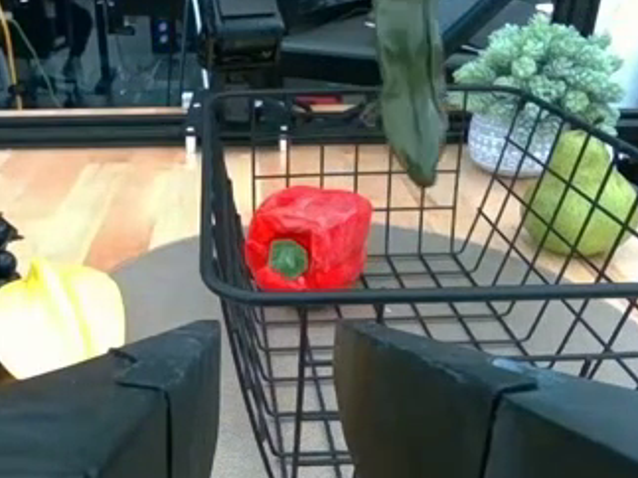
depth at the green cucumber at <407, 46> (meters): 0.379
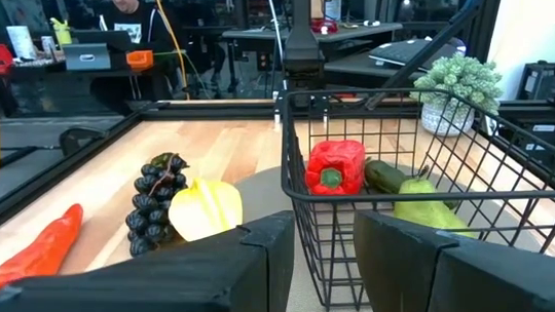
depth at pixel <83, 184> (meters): 0.506
